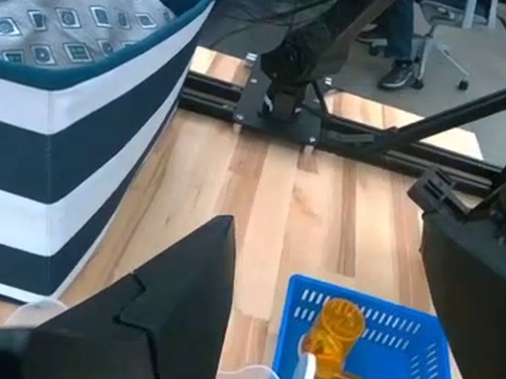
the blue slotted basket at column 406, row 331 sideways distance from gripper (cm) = right 9.8
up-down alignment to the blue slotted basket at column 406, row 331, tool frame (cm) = down 25.7
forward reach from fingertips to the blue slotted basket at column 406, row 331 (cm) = 26.5
